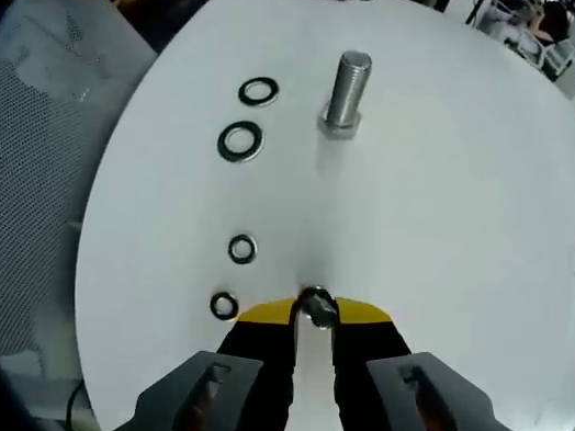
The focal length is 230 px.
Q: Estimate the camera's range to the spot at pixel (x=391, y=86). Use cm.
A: roughly 18.0cm
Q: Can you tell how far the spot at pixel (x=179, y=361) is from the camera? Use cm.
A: roughly 12.9cm
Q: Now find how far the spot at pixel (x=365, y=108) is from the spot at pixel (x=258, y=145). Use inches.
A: roughly 3.8in
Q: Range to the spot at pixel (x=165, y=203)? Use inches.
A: roughly 6.2in
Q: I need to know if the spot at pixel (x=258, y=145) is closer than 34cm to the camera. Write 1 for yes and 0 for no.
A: 1
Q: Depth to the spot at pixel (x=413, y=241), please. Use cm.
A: roughly 14.5cm
